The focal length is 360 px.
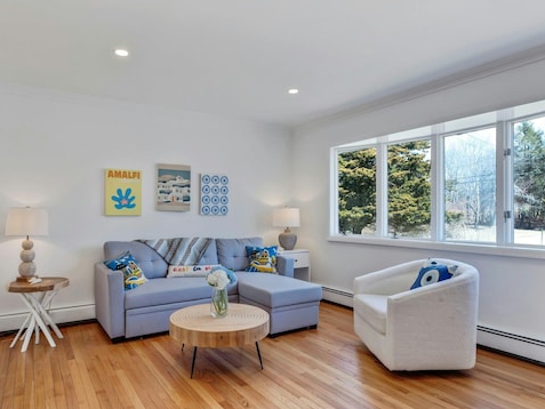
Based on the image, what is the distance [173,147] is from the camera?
14.3ft

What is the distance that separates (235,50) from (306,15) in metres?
0.69

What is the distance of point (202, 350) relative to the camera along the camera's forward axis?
120 inches

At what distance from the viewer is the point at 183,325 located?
8.49ft

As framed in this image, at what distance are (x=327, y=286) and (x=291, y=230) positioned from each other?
1.00 m

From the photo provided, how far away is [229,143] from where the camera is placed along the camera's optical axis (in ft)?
16.0

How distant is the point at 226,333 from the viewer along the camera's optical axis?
2.48 m

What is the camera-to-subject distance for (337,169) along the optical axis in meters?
5.00

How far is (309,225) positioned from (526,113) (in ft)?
8.92

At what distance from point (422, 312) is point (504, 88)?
2.01 metres

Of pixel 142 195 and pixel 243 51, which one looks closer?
pixel 243 51

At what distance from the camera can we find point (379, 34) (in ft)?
8.82

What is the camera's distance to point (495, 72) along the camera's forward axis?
10.7 feet

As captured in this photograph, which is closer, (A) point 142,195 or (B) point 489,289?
(B) point 489,289

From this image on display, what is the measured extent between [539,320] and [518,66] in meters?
2.04

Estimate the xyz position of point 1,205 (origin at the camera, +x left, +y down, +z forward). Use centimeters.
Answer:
(266, 0, 329)

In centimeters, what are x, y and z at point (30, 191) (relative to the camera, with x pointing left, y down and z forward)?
(247, -14, 345)

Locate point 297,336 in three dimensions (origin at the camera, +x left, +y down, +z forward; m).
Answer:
(-0.23, 1.28, 3.51)

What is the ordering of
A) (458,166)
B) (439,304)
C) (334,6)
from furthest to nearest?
1. (458,166)
2. (439,304)
3. (334,6)

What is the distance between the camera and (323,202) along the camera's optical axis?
4988mm

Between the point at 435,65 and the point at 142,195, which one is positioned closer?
the point at 435,65

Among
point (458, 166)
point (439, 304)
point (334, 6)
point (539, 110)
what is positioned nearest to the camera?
point (334, 6)

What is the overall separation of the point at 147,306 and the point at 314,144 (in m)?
3.14
